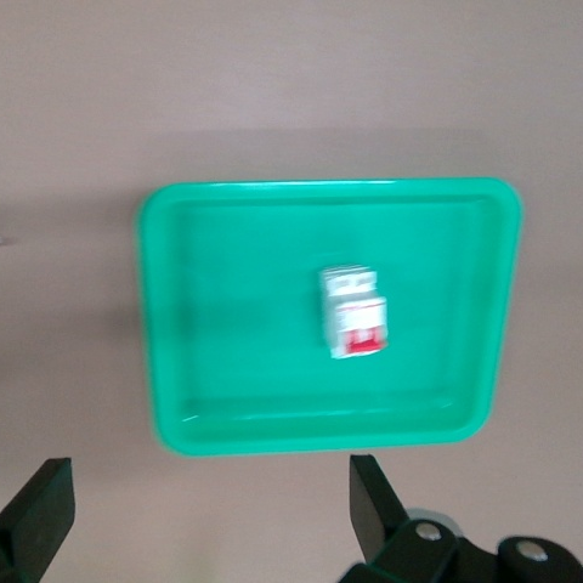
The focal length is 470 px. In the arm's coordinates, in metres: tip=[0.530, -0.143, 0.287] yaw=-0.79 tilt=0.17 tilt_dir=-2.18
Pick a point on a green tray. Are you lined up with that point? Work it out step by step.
Green tray: pixel (248, 381)
Spot straight below the gripper: (217, 272)
Error right in the picture ≈ 0.027 m
Error up in the picture ≈ -0.114 m
Picture right, in the arm's axes = (cos(yaw), sin(yaw)) = (cos(-0.79), sin(-0.79)) = (0.704, -0.710)
Picture up, in the arm's axes = (-sin(yaw), cos(yaw)) = (0.710, 0.704)
Move = error right × picture right + error up × picture up = 0.027 × (0.704, -0.710) + (-0.114) × (0.710, 0.704) = (-0.062, -0.099) m
Target = tip + move = (0.530, -0.143) + (-0.062, -0.099) = (0.468, -0.242) m
Distance to move = √((-0.062)² + (-0.099)²) = 0.117 m
Lined up (within 0.02 m)? 0.117 ≥ 0.02, so no
